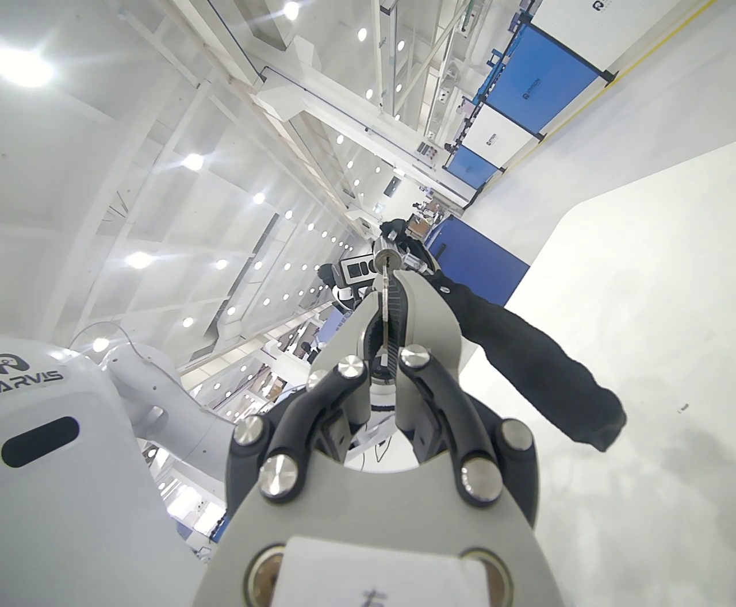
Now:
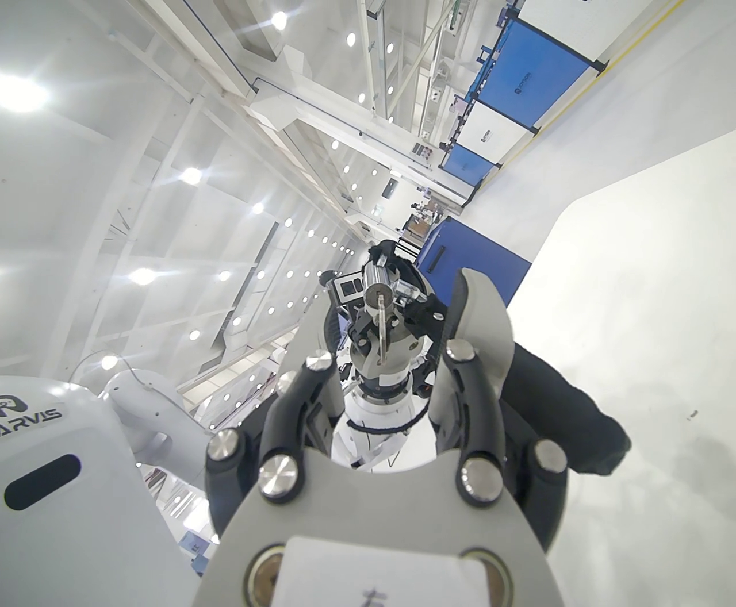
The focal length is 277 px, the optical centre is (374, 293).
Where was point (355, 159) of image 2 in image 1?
[359, 155]
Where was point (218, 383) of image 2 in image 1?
[209, 371]
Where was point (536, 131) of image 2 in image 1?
[541, 137]
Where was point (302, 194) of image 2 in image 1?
[304, 187]
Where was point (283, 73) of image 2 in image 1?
[292, 63]
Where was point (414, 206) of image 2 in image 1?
[415, 205]
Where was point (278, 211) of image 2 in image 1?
[279, 203]
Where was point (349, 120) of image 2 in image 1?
[356, 115]
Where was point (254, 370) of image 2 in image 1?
[246, 361]
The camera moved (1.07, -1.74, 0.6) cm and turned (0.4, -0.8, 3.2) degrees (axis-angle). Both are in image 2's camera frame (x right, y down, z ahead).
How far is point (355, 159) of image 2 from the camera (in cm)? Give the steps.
Match in image 1: (359, 155)
Lens distortion: small
Without the rotation = (359, 155) rotated by (-0.4, 0.8, -3.2) degrees = (355, 158)
Parallax in y = 158 - 159 = -1 px, too small to triangulate
Depth by eye ~ 583.1 cm
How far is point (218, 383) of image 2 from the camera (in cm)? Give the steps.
Match in image 1: (209, 371)
Lens distortion: small
Without the rotation = (209, 371) rotated by (-0.4, 0.8, -3.2) degrees = (218, 381)
Parallax in y = 381 - 383 = -2 px, too small to triangulate
Depth by eye ~ 511.4 cm
